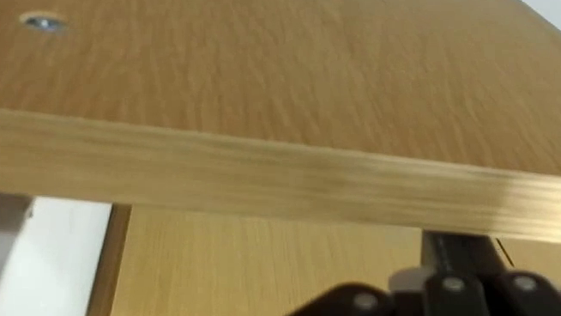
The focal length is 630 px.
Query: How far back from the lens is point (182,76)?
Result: About 0.142 m.
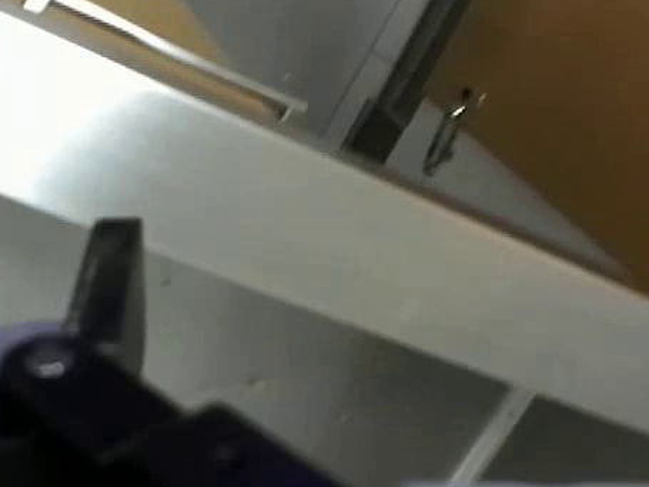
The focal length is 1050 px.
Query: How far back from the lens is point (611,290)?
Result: About 0.602 m.
